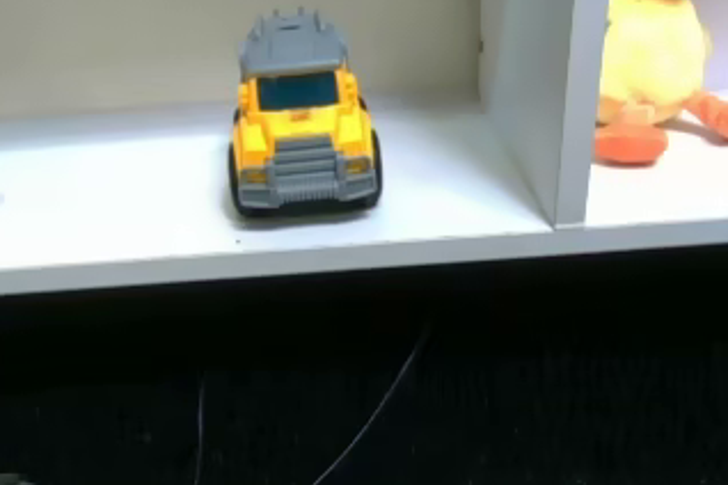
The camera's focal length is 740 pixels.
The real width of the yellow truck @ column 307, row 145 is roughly 6cm.
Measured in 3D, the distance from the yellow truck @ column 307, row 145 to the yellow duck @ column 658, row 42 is 17cm.
